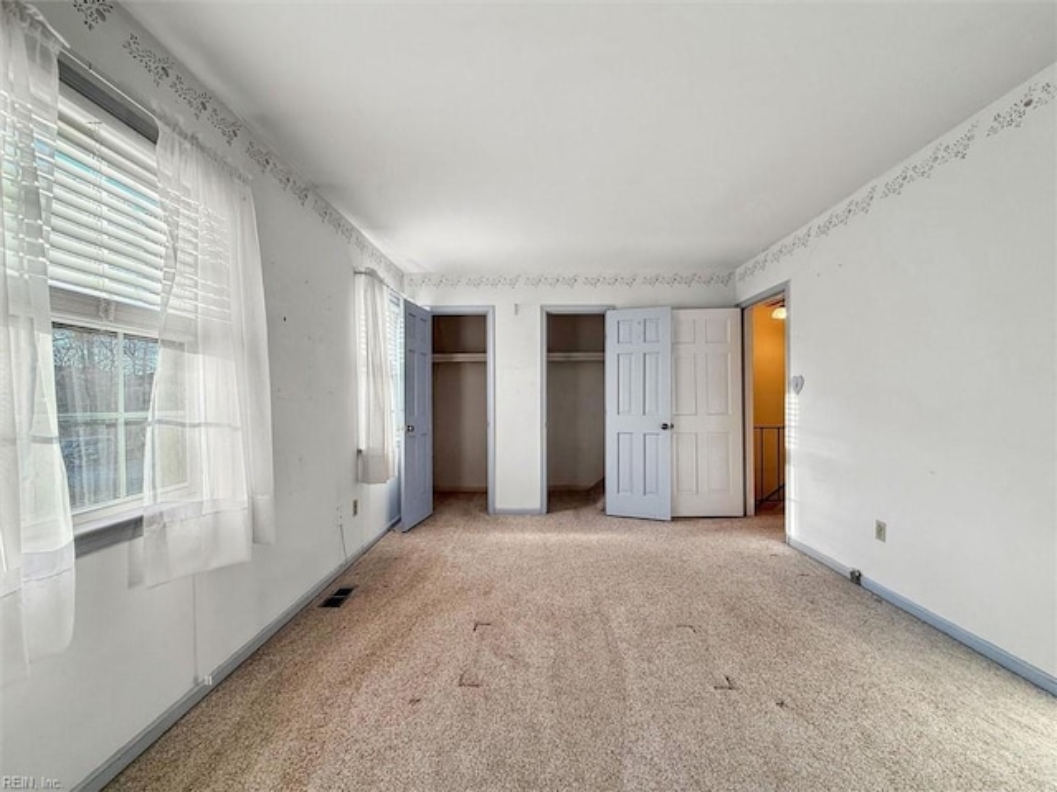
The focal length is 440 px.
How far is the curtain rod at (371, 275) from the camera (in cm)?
339.8
